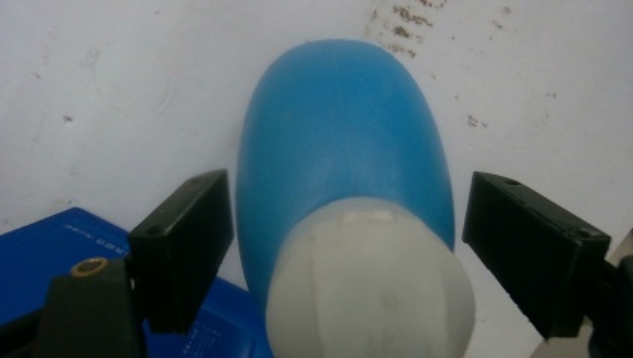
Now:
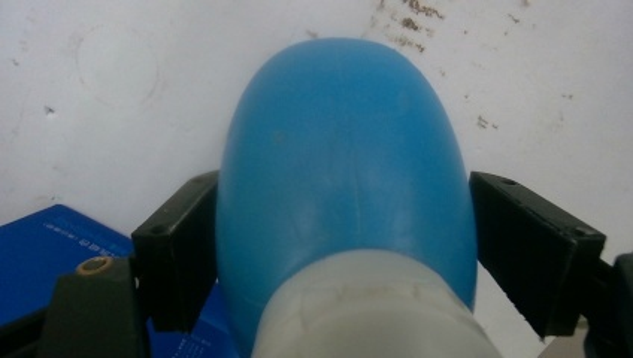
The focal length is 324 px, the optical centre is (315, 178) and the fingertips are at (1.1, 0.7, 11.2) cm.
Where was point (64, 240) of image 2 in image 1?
[82, 240]
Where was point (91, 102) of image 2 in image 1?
[107, 110]
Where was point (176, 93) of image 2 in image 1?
[186, 100]
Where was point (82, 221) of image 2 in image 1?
[97, 222]
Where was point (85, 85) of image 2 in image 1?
[101, 95]
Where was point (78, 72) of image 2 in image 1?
[95, 83]
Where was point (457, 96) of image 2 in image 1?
[448, 97]
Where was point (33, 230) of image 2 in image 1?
[52, 230]
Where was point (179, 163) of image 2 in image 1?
[188, 165]
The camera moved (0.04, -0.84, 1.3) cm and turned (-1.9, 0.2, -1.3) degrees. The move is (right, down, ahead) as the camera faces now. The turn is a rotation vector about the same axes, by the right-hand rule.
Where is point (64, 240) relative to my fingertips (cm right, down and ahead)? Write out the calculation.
In image 1: (82, 240)
Lens distortion: small
Corrected for the turn = (82, 240) rotated by (1.9, -0.2, 1.3) degrees = (80, 224)
Disparity in x = 80 - 64 = 16 px
Pixels from centre = 80 - 315 = -235 px
Depth = (focal length * move right - pixels from centre * move ahead) / disparity = (324 * 0.04 - (-235) * 1.3) / 16 = (12.96 - (-305.5)) / 16 = 318.46 / 16 = 19.9 cm
Right of the camera = (x - centre x) * depth / focal length = (64 - 315) * 19.9 / 324 = -15.4 cm
Down from the camera = (y - centre y) * depth / focal length = (240 - 178) * 19.9 / 324 = 3.8 cm
Offset = (right, down, depth) - fingertips = (-15.4, 3.8, 19.9) - (1.1, 0.7, 11.2) = (-16.5, 3.1, 8.7) cm
Would closing now pinch that exact spot? no
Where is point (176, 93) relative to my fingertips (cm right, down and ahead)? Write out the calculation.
In image 1: (186, 100)
Lens distortion: small
Corrected for the turn = (186, 100) rotated by (1.9, -0.2, 1.3) degrees = (185, 85)
Disparity in x = 185 - 176 = 9 px, too small to triangulate
Estimated depth ≈ 20.5 cm
Right of the camera = (x - centre x) * depth / focal length = (176 - 315) * 20.5 / 324 = -8.8 cm
Down from the camera = (y - centre y) * depth / focal length = (93 - 178) * 20.5 / 324 = -5.4 cm
Offset = (right, down, depth) - fingertips = (-8.8, -5.4, 20.5) - (1.1, 0.7, 11.2) = (-9.9, -6.1, 9.3) cm
Would closing now pinch that exact spot? no
